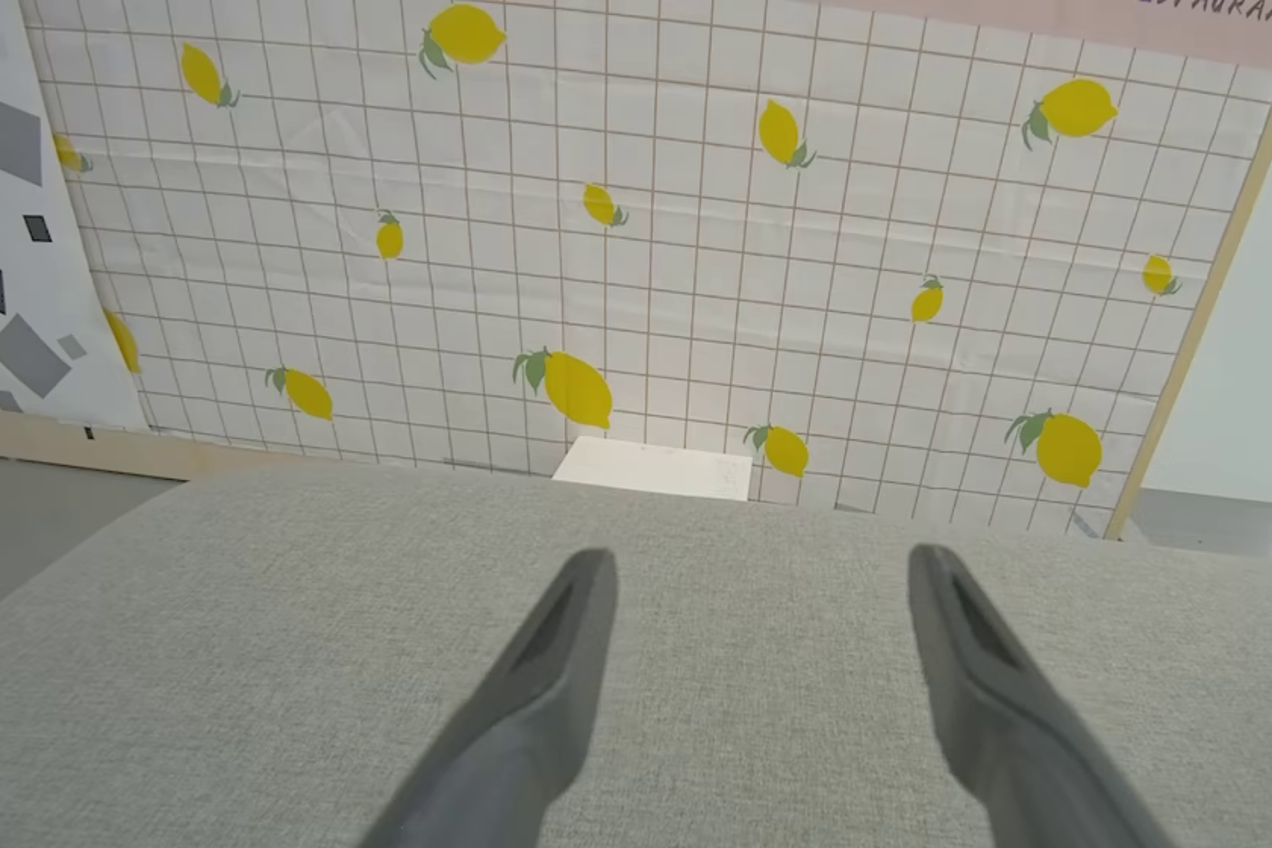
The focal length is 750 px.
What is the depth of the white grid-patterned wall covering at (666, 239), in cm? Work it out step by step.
Real span ≈ 119.9 cm
Edge pixels: (70, 177), (1199, 296)
Span in the image = √((1199 − 70)² + (296 − 177)²) = 1135 px
Distance from the camera = focal length × real span / span in the image = 750 × 119.9 / 1135 = 79.2 cm
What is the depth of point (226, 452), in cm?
93.8
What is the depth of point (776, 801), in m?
0.226
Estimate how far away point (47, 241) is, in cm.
80.6
